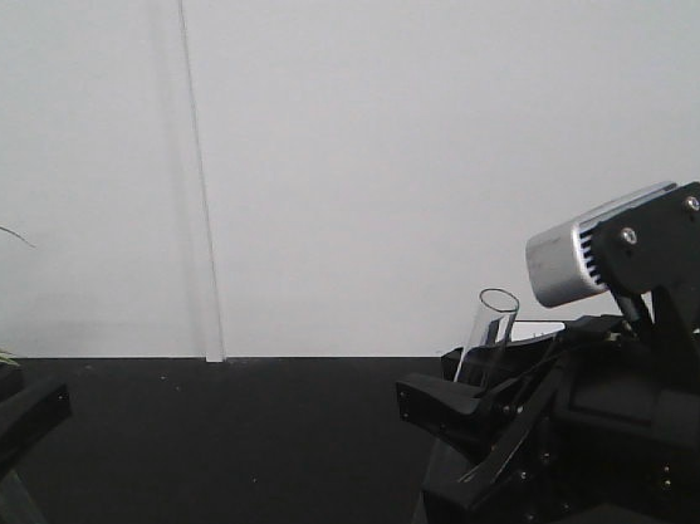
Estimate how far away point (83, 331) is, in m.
1.00
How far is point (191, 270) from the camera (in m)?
0.94
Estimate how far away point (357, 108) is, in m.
0.84
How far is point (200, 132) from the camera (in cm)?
85.4
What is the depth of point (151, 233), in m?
0.92
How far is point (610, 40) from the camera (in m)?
0.81
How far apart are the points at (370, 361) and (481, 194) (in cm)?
31.8
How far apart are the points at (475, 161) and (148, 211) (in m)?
0.48
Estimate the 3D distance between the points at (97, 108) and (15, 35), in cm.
12.6
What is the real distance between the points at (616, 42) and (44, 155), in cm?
79.5
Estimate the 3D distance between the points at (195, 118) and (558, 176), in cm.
51.5
